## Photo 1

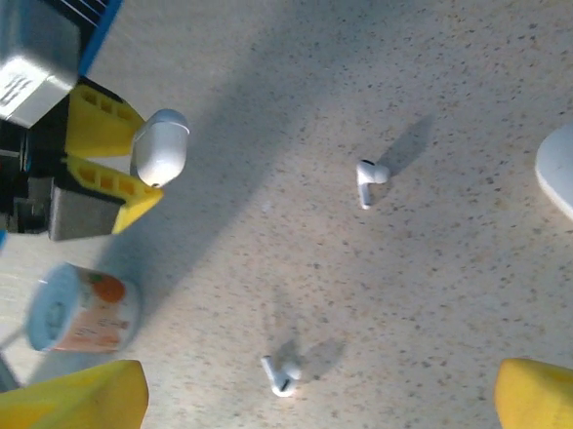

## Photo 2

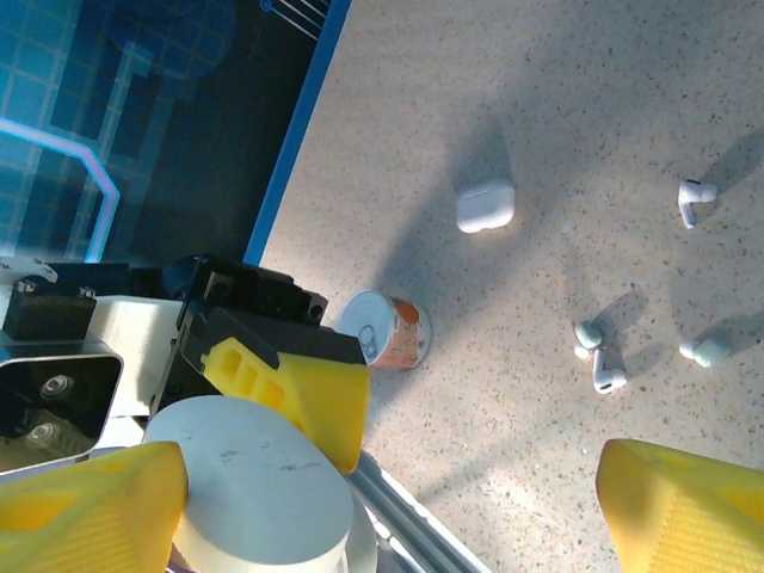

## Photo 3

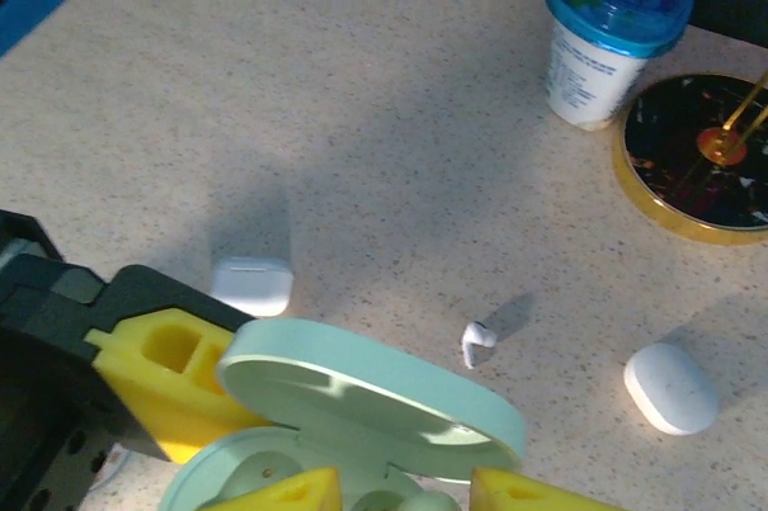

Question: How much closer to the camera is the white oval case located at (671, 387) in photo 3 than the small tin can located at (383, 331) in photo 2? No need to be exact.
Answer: 12cm.

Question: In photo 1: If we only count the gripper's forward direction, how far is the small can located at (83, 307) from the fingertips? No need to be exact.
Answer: 18cm.

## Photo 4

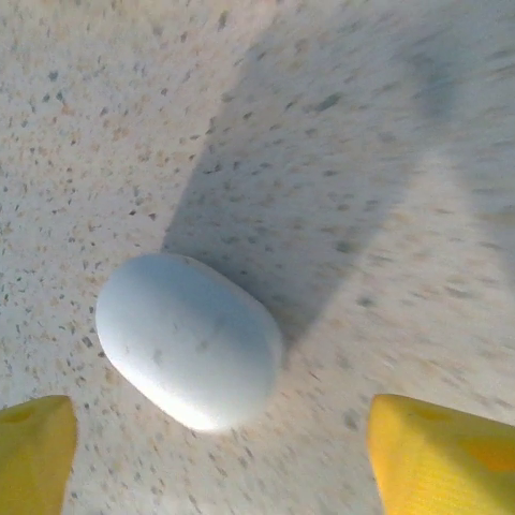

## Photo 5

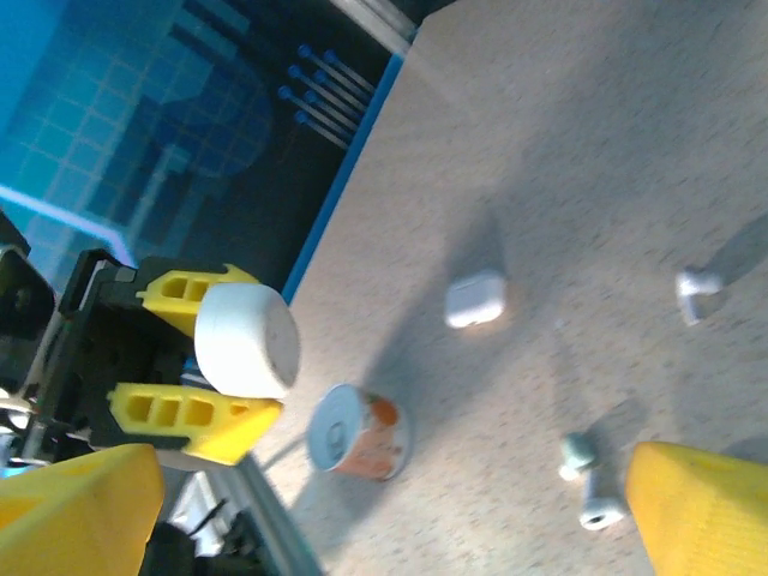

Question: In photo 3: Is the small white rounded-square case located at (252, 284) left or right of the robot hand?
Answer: Left.

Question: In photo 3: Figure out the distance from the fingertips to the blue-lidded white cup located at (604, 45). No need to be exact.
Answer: 35cm.

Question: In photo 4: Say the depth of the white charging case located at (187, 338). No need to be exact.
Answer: 12cm.

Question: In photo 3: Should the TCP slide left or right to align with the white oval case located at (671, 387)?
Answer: Right.

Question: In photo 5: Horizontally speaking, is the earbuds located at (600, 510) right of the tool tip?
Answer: Yep.

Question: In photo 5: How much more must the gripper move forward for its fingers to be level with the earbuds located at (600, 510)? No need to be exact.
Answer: 11cm.

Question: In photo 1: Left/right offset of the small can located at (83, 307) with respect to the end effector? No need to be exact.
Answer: Left by 19cm.

